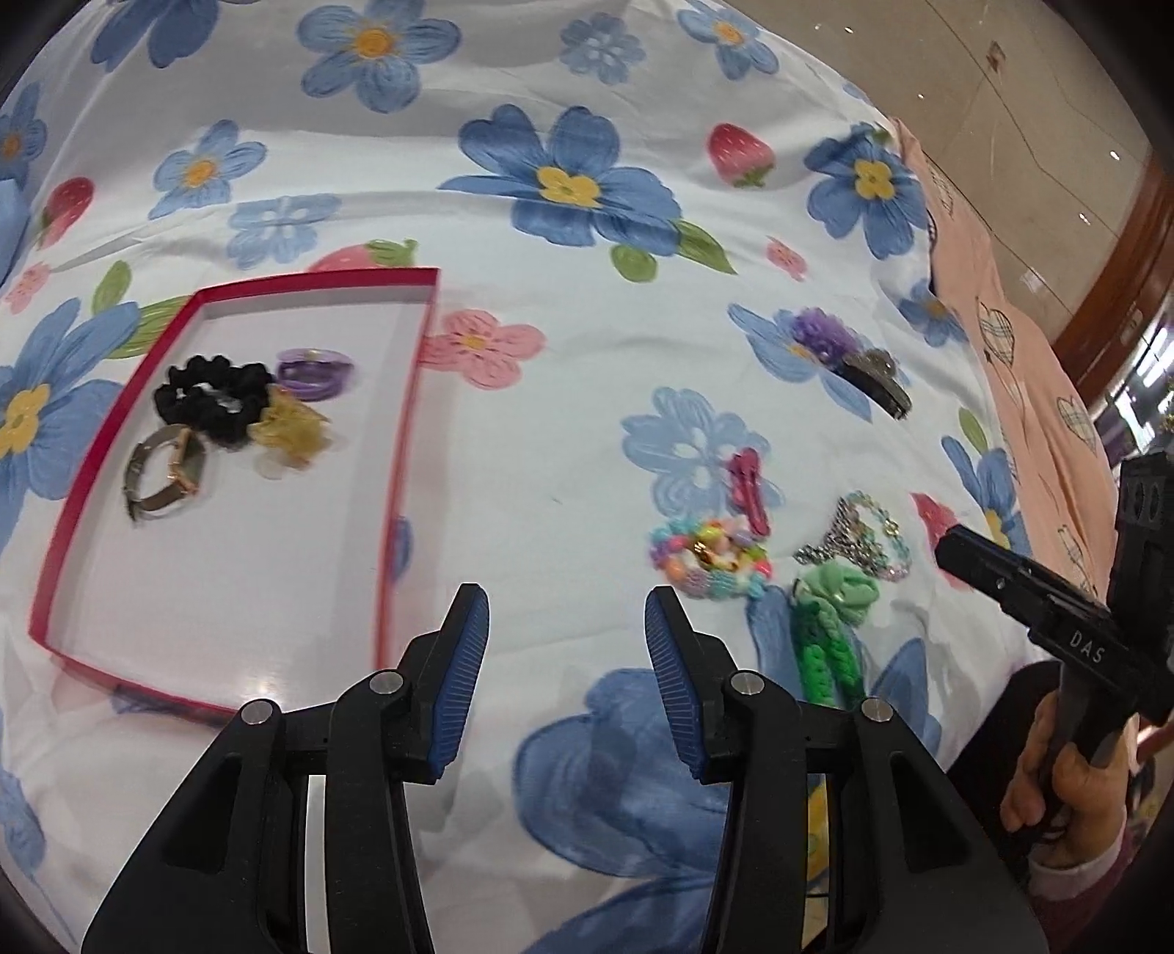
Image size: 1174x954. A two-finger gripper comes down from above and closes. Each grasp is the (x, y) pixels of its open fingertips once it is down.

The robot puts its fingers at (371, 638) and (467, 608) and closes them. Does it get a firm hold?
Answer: No

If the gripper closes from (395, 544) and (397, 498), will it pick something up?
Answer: No

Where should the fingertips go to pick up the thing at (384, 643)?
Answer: [[369, 519], [423, 521]]

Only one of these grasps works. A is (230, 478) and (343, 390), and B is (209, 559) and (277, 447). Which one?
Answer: A

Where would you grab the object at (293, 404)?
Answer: [[271, 473], [305, 397]]

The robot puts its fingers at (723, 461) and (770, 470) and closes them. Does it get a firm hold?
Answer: Yes

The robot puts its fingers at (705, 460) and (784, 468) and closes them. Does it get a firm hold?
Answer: Yes

